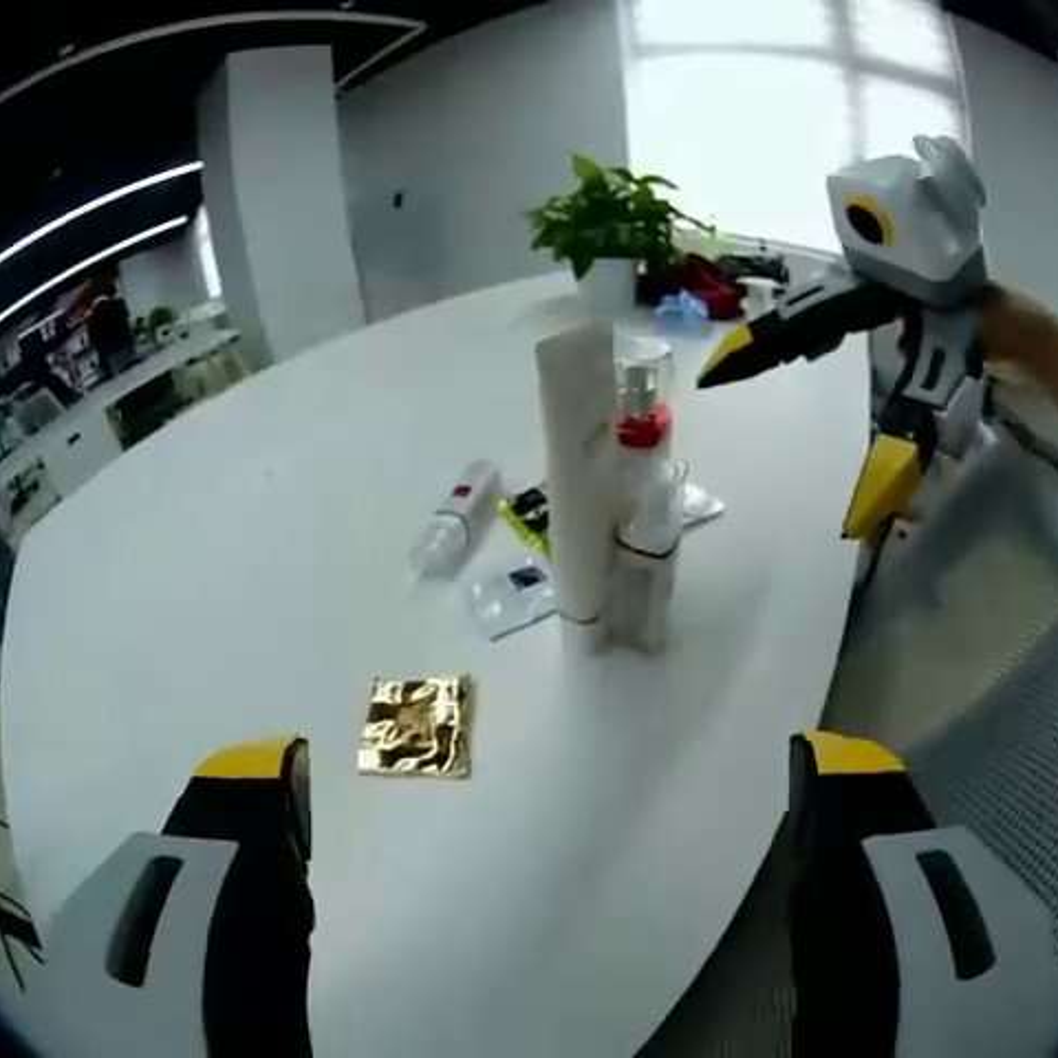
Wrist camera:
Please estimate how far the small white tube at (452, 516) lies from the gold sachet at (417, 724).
approx 6.3 inches
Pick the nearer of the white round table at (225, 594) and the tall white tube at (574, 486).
The closer one is the tall white tube.
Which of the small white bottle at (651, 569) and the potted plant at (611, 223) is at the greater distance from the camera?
That would be the potted plant.
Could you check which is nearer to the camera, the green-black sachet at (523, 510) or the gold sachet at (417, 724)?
The gold sachet is in front.
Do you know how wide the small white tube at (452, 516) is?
Somewhere near 1.8 inches.
